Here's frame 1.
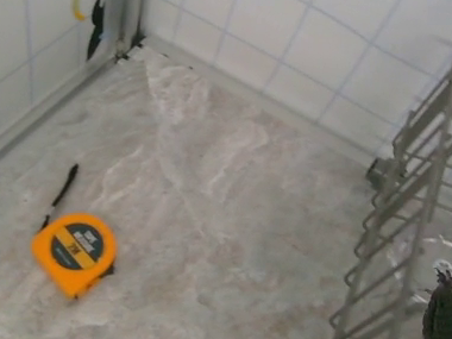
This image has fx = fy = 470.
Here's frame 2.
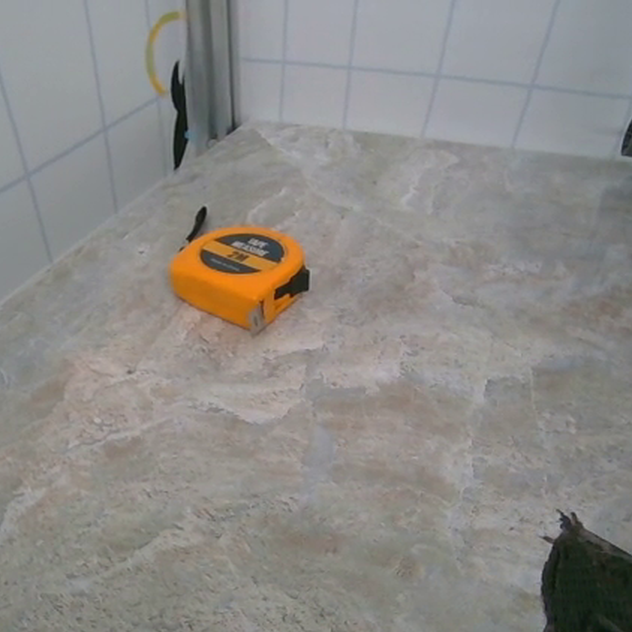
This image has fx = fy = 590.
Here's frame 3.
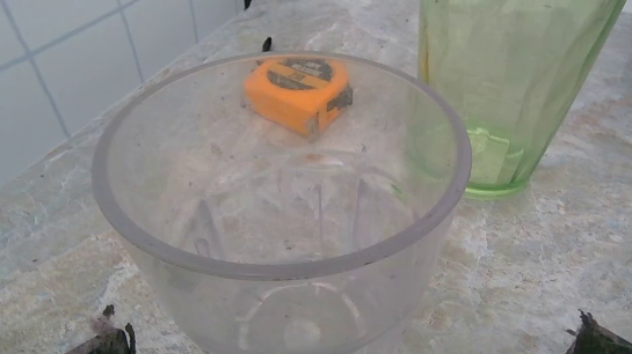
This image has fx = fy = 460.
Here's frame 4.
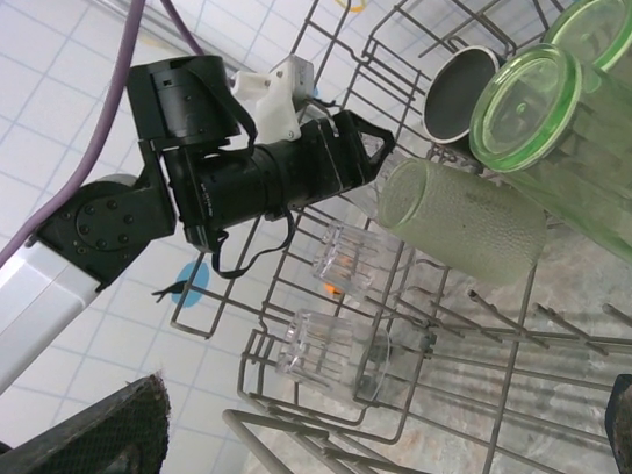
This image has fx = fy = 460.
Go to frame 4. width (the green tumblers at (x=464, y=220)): 0.068 m
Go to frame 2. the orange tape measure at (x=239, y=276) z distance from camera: 0.268 m
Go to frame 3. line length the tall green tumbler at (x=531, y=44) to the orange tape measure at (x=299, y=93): 0.085 m
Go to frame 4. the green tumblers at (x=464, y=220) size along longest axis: 0.131 m
